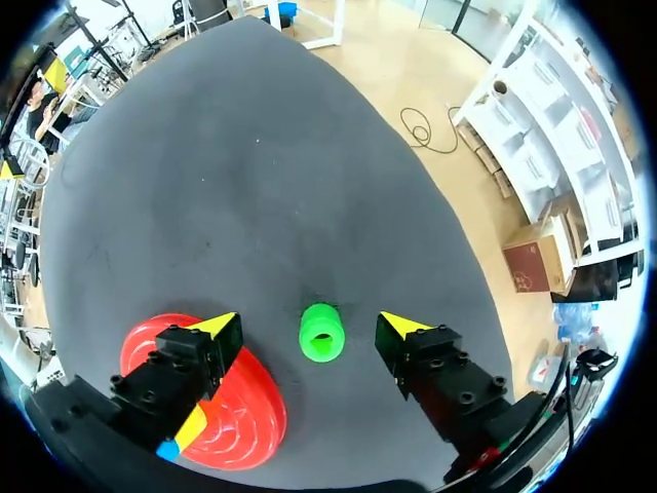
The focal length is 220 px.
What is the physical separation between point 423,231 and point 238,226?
147mm

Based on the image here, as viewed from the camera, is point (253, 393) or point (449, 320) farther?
point (449, 320)

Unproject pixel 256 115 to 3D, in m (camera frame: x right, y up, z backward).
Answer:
(-0.059, 0.122, -0.182)

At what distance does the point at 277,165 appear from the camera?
0.17 metres

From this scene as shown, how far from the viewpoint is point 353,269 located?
6.14 inches

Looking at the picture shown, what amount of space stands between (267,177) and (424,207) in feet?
0.43

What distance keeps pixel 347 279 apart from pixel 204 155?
170 mm

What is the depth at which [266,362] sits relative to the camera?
0.15m

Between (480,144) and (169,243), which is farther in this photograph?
(480,144)

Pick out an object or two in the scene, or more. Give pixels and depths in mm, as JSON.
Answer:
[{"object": "green cylinder", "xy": [321, 332], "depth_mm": 105}]

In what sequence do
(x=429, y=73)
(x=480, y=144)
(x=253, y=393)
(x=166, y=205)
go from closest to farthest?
(x=253, y=393), (x=166, y=205), (x=480, y=144), (x=429, y=73)

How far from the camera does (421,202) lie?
0.16 meters

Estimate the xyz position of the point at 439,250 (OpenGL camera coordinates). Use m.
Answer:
(0.100, -0.008, -0.156)

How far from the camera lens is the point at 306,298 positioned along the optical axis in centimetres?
15.4

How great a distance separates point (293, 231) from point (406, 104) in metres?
1.32

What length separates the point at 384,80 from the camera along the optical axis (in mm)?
1074

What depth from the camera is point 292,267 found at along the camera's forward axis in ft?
0.52

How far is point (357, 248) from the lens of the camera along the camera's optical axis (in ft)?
0.52
